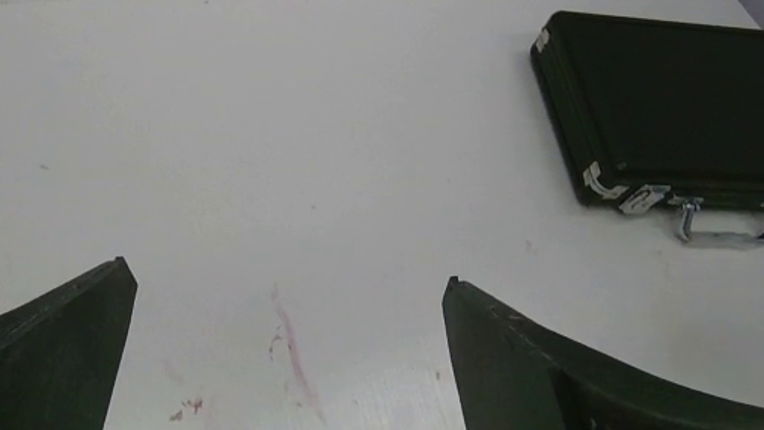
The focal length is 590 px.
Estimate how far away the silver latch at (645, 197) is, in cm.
52.9
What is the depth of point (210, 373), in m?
0.43
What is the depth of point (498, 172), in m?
0.57
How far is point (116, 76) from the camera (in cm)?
55.1
